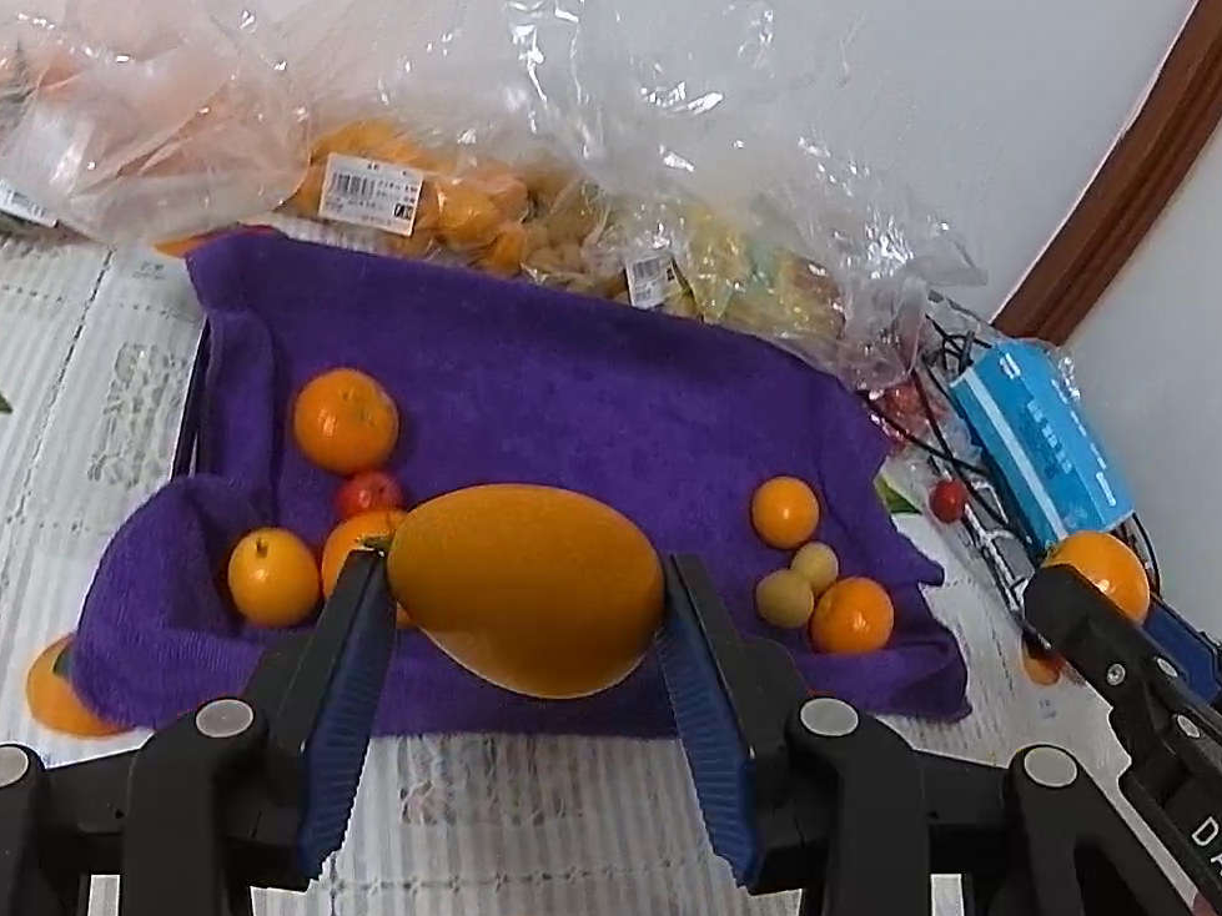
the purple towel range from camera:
15.2 inches
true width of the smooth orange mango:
1.6 inches
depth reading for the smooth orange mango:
4.2 inches
